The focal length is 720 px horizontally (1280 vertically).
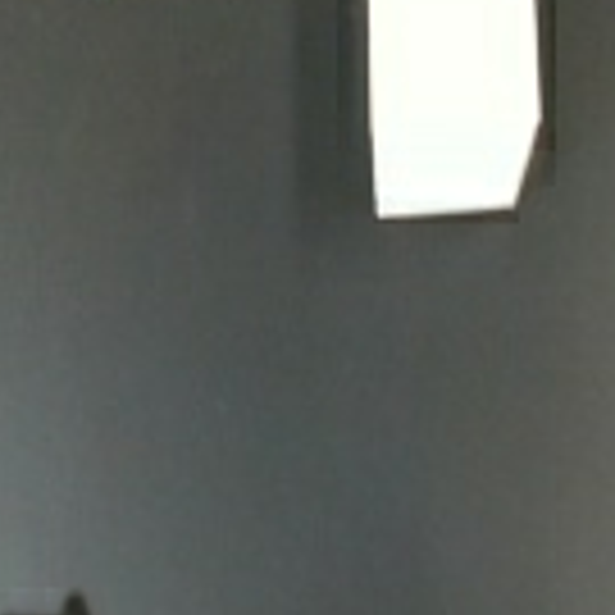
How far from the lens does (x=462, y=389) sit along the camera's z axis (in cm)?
15.2

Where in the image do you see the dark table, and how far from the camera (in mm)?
(148, 334), 163 mm

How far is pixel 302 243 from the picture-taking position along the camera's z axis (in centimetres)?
16.1

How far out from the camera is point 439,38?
0.429ft

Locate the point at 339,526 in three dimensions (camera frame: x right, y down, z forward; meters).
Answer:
(0.007, 0.026, 0.152)

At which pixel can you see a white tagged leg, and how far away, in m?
(457, 15), 0.131 m

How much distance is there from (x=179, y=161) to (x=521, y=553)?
0.090 m

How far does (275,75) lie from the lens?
0.547ft

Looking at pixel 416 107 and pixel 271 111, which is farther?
pixel 271 111

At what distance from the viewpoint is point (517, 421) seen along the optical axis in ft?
0.493

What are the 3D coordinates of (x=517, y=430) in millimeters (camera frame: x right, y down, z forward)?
(44, 15, 150)

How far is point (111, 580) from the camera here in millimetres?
157

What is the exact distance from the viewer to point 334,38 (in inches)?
6.53

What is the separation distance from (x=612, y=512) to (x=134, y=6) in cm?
12.5

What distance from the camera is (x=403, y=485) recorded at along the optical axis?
0.497ft

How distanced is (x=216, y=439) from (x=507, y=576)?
0.064 meters

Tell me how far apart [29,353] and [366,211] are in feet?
0.255

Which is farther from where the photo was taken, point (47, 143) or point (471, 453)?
point (47, 143)
